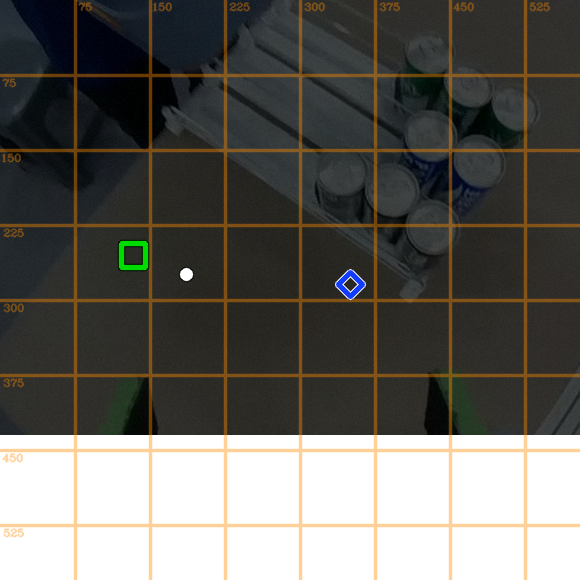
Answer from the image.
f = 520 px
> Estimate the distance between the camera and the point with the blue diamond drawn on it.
About 23.3 in
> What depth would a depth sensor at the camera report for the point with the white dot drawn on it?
About 24.0 in
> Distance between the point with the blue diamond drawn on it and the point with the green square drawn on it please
About 10.5 in
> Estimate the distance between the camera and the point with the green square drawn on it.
About 24.5 in
